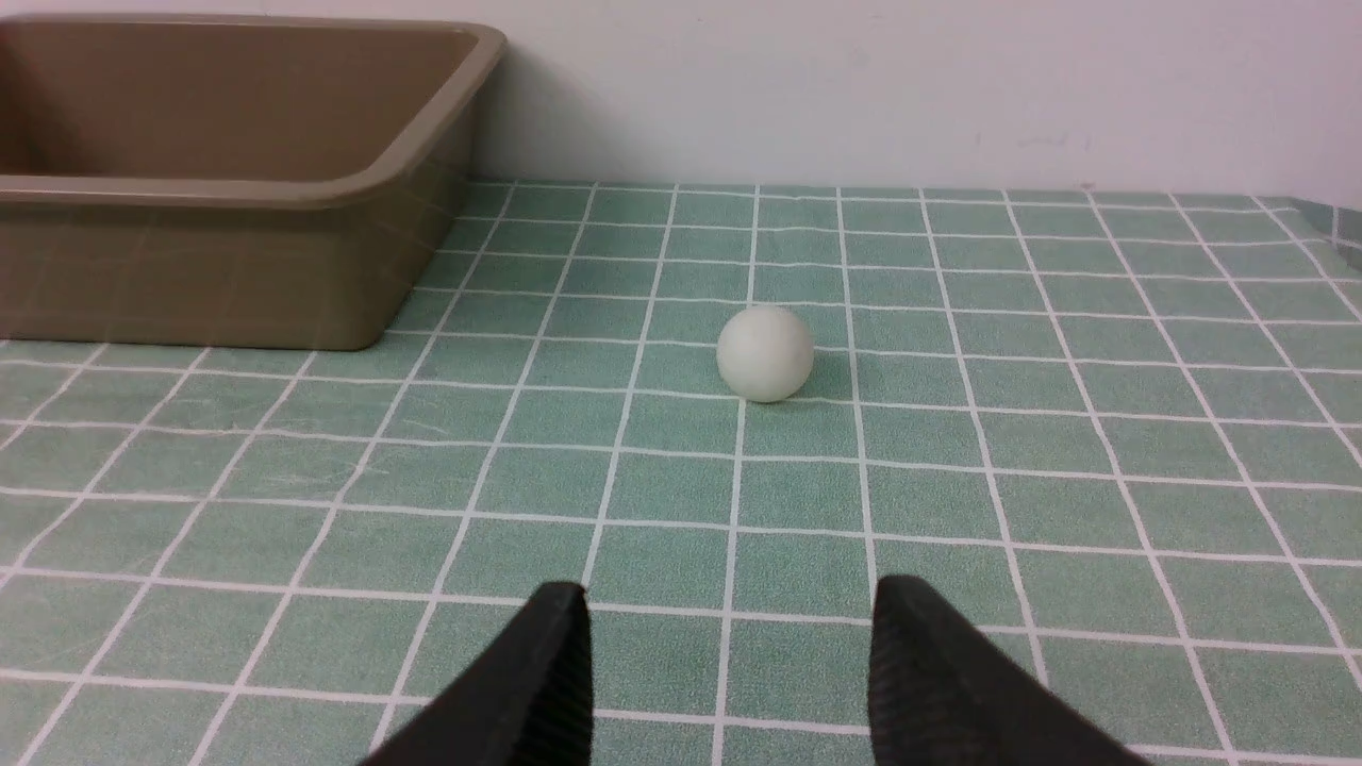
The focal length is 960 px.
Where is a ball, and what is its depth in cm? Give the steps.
Location: (764, 352)
Edge pixels: (716, 353), (814, 353)
Apparent size = 814 − 716 = 98 px
True size ≈ 4.0 cm
Depth = focal length × true size / apparent size = 960 × 4.0 / 98 = 39.2 cm
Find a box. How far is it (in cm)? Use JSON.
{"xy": [212, 190], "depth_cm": 36.5}
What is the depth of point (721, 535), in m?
0.341
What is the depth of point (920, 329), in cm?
44.9
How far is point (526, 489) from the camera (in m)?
0.362
